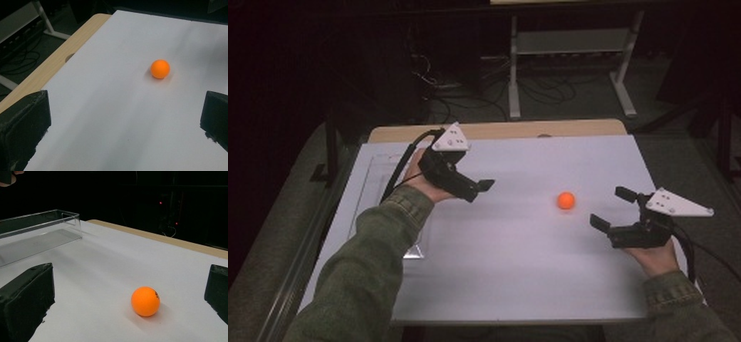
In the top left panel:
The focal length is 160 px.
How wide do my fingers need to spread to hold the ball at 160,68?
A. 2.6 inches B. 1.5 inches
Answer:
B. 1.5 inches
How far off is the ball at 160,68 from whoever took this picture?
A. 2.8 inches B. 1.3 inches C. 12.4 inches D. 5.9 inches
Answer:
C. 12.4 inches
